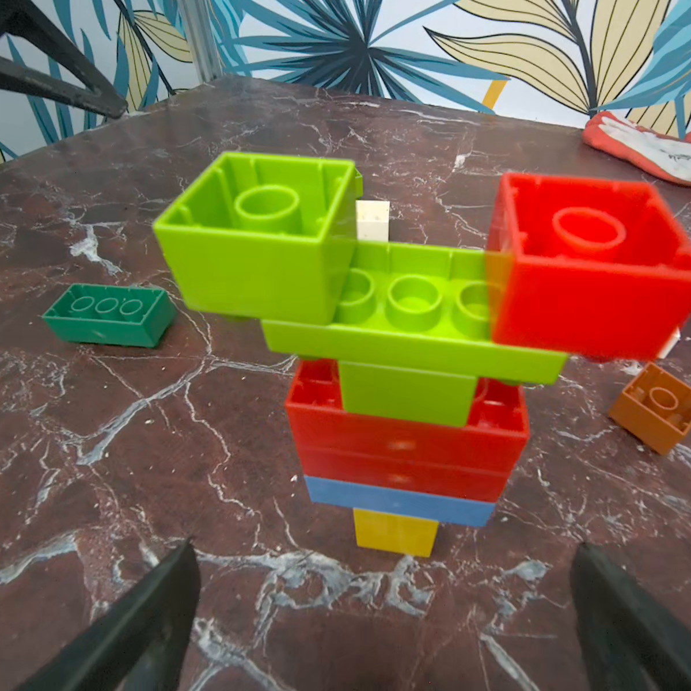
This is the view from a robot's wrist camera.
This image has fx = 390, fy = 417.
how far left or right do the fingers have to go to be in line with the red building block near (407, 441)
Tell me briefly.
It comes to 0.2 inches to the right.
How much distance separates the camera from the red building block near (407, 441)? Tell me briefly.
I'd estimate 4.2 inches.
